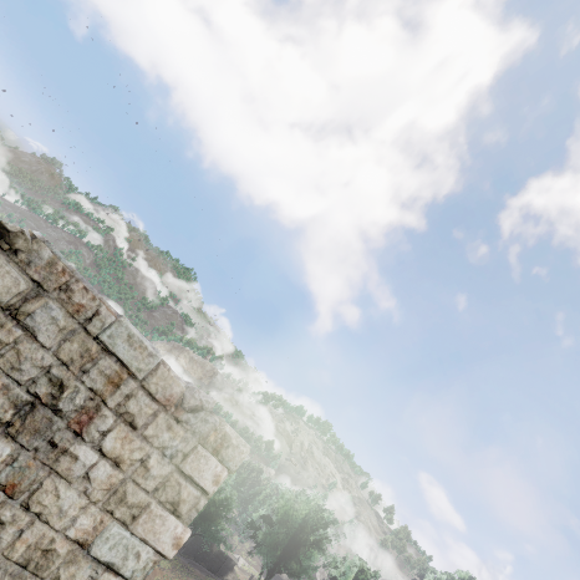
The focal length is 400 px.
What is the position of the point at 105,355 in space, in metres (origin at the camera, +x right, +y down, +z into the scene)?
(-2.22, 0.80, 4.92)

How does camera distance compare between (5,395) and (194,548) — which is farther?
(194,548)

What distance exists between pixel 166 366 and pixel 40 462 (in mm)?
1651

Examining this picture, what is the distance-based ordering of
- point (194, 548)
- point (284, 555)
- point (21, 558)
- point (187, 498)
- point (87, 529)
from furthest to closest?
point (194, 548) → point (284, 555) → point (187, 498) → point (87, 529) → point (21, 558)

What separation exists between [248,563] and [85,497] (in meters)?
76.6

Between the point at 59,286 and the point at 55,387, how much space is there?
44.8 inches

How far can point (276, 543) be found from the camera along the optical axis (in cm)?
3925

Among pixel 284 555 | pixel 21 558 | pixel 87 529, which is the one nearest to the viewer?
pixel 21 558

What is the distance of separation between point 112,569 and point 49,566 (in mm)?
682

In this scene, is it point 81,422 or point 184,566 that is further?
point 184,566

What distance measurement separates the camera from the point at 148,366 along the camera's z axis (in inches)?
203

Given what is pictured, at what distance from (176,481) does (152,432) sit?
2.48ft

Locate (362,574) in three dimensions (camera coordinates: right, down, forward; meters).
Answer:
(8.44, 32.94, 44.65)

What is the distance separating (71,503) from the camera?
4.63 metres

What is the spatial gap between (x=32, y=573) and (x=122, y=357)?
2.42 meters

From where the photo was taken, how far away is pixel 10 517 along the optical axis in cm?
432

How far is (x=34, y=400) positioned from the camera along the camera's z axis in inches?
177

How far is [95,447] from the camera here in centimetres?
480

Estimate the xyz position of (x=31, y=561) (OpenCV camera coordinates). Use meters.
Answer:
(-2.78, 2.95, 4.39)

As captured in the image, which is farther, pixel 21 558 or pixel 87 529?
pixel 87 529

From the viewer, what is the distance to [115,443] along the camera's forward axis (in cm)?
492

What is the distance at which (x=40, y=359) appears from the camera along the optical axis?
4557 mm

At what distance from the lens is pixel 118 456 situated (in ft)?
16.2
